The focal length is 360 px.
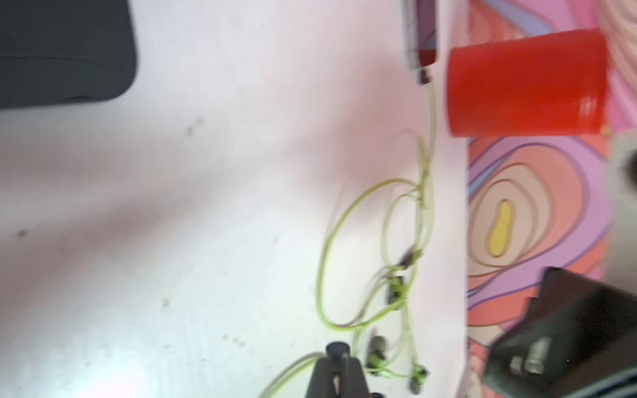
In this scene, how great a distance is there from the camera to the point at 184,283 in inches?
5.08

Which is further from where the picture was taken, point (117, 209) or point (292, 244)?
point (292, 244)

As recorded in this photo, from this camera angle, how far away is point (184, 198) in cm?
12.5

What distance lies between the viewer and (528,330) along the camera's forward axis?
14.7 centimetres

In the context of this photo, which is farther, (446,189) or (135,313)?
(446,189)

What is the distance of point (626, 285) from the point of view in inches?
7.25

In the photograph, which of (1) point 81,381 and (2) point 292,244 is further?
(2) point 292,244

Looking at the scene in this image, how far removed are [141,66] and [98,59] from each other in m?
0.02

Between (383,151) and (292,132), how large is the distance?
11.2 centimetres

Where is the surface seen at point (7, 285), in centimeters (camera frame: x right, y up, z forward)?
(-7.2, -1.9, 8.8)

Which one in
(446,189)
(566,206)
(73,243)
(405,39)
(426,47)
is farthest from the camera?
(566,206)

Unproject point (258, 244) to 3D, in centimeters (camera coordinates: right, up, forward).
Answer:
(-2.6, -1.8, 15.9)

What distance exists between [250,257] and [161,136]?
6.1 cm

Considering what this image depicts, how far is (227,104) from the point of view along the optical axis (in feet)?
0.45

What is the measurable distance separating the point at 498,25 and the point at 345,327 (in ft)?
1.65

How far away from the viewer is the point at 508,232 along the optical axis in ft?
1.87

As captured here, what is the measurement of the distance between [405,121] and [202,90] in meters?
0.21

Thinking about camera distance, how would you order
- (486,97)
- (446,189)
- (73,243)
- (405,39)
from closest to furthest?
1. (73,243)
2. (405,39)
3. (486,97)
4. (446,189)

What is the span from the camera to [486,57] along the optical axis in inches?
15.11

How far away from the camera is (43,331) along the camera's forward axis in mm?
95

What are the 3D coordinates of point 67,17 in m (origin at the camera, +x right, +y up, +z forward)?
(-0.061, 0.041, 0.087)

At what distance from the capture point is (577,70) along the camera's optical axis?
1.092 feet

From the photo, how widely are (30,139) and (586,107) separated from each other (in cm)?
42.1
